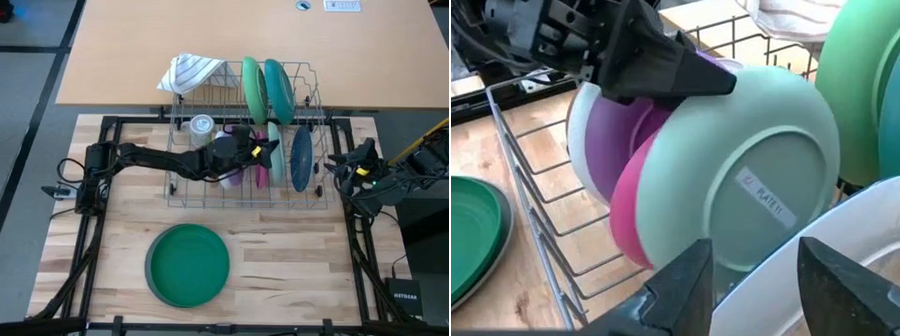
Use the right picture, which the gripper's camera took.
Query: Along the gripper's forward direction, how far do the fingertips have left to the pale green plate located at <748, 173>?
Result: 0.145 meters.
